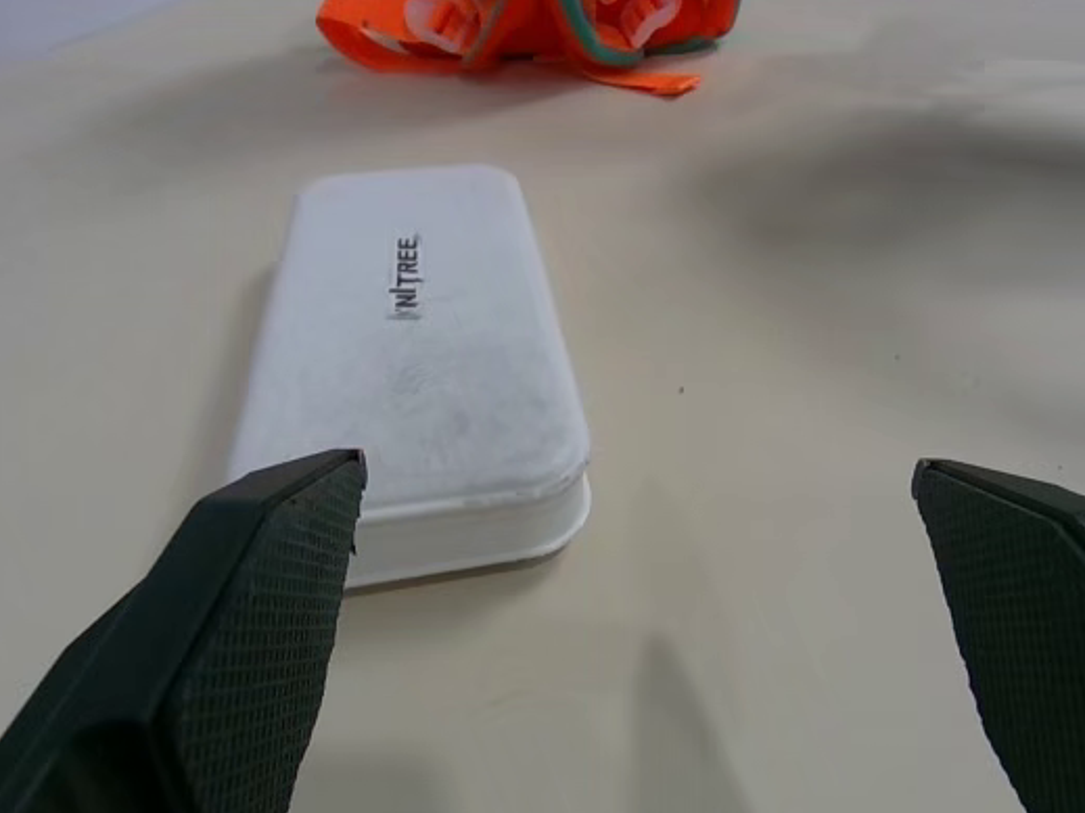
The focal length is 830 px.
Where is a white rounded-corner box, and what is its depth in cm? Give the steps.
Location: (408, 339)
Edges: (245, 397), (563, 347)
Size in the image = sqrt((563 - 245)^2 + (397 - 347)^2) = 322 px
Actual size: about 7.1 cm
Distance = focal length * actual size / size in the image = 830 * 7.1 / 322 = 18.3 cm
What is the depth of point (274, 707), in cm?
7.2
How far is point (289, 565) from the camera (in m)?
0.077
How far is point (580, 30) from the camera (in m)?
0.398
